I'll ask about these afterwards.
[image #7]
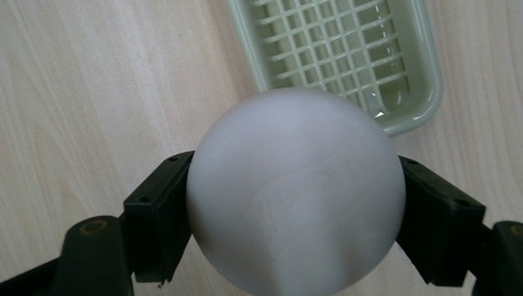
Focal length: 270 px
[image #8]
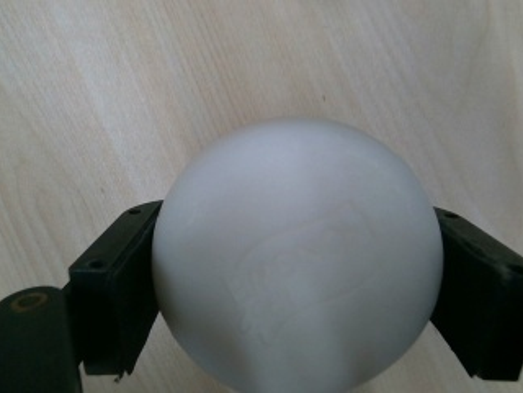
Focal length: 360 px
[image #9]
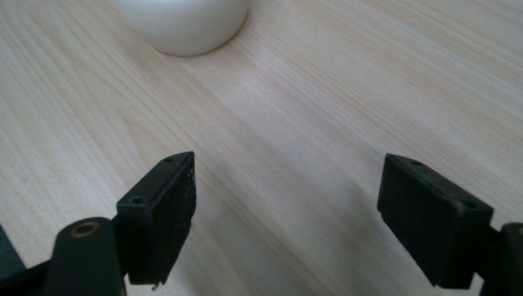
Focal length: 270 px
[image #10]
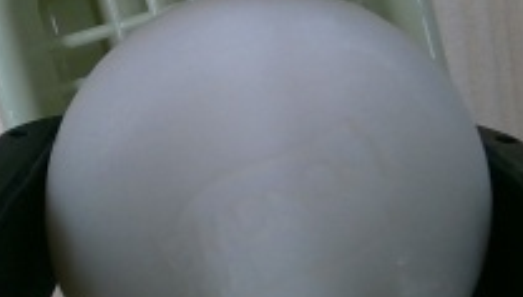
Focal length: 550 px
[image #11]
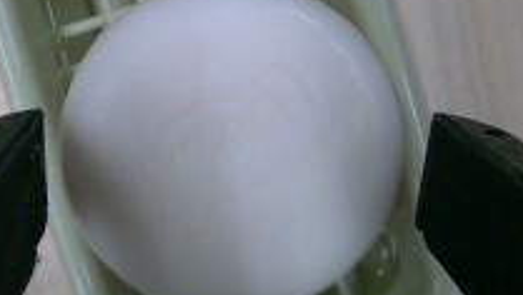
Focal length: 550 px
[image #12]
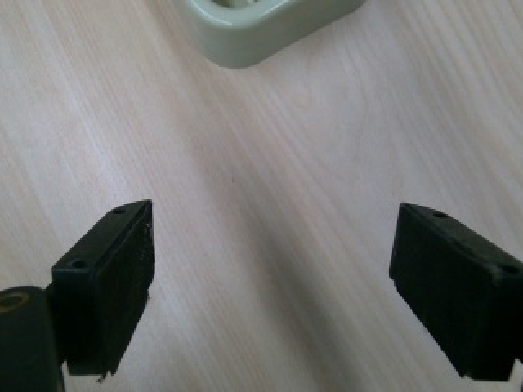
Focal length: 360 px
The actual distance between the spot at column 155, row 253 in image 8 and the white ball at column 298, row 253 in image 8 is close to 31 millimeters.
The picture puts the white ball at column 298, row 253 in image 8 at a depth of 69 millimeters.
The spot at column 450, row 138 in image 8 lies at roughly 139 millimeters from the camera.
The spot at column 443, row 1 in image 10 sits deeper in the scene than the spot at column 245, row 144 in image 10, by 76 millimeters.
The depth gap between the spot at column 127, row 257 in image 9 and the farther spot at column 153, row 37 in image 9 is 64 millimeters.
